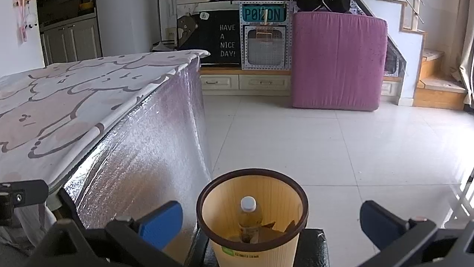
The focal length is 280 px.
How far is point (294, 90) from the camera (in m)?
2.12
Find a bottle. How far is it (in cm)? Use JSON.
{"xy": [249, 214], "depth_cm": 59.3}
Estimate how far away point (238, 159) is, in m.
1.61
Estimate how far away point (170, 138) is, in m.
0.61
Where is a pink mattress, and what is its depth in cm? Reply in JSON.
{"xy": [338, 51], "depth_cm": 196.3}
